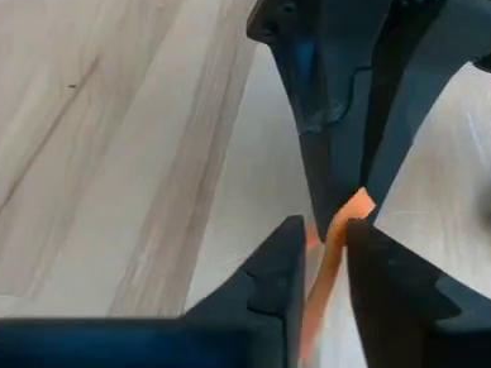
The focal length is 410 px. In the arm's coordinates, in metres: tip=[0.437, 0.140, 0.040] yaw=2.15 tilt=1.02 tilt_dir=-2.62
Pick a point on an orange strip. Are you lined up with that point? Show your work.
Orange strip: pixel (358, 206)
Where the gripper would land if lowered vertically: (307, 292)
Offset right in the picture ~ 0.007 m
Offset up in the picture ~ 0.006 m
Picture right, in the arm's axes = (cos(yaw), sin(yaw)) = (cos(2.15), sin(2.15)) = (-0.547, 0.837)
Picture up, in the arm's axes = (-sin(yaw), cos(yaw)) = (-0.837, -0.547)
Move = offset right * picture right + offset up * picture up = 0.007 * (-0.547, 0.837) + 0.006 * (-0.837, -0.547) = (-0.009, 0.003) m
Target = tip + move = (0.437, 0.140) + (-0.009, 0.003) = (0.428, 0.143) m
Distance to move = sqrt((-0.009)**2 + 0.003**2) = 0.009 m
Lined up (within 0.02 m)? 0.009 < 0.02, so yes
